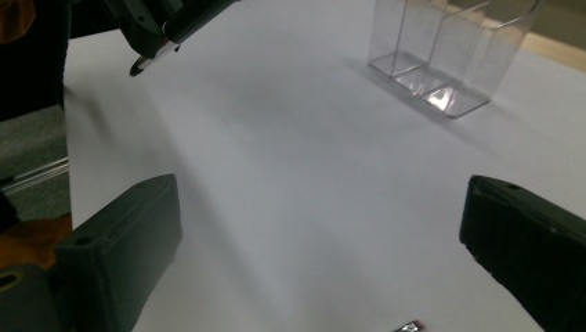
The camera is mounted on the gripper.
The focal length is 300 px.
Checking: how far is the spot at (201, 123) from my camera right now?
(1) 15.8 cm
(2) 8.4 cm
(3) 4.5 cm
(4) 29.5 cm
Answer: 4
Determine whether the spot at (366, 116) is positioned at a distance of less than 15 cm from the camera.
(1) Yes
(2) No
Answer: 2
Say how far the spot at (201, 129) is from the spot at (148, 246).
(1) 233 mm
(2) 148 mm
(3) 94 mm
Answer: 1
